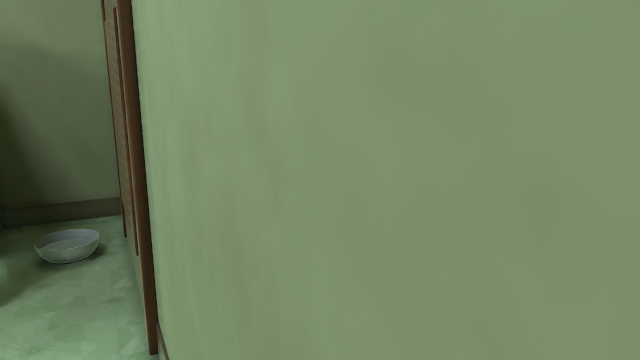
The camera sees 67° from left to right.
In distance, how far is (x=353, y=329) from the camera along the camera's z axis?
0.226 meters

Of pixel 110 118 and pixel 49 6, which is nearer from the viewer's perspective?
pixel 49 6

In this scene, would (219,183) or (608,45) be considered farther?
(219,183)

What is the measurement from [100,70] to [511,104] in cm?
228.7

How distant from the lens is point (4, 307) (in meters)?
1.455

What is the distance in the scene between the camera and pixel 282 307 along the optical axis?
0.317 metres

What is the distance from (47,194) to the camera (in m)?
2.150

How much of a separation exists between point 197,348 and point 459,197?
61.0 centimetres

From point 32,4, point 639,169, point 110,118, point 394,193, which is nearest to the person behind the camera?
point 639,169

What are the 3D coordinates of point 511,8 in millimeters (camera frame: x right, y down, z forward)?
(49, -44, 125)

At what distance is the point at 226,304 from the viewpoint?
0.473m

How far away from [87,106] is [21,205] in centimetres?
51.7

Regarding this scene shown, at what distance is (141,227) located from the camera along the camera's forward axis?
1.140 metres

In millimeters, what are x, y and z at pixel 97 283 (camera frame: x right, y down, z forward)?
(-739, 344, 1611)

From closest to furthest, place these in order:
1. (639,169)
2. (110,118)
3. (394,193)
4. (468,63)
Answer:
(639,169)
(468,63)
(394,193)
(110,118)

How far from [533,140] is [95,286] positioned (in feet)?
5.595

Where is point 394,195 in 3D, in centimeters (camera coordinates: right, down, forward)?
(2.8, 0.6, 18.3)

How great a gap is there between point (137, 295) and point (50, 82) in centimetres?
109.5

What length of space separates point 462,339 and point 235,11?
10.97 inches

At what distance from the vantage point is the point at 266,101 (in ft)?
1.002

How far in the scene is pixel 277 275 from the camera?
32.0 cm

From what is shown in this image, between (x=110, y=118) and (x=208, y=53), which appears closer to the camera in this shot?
(x=208, y=53)

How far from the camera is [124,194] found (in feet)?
5.259
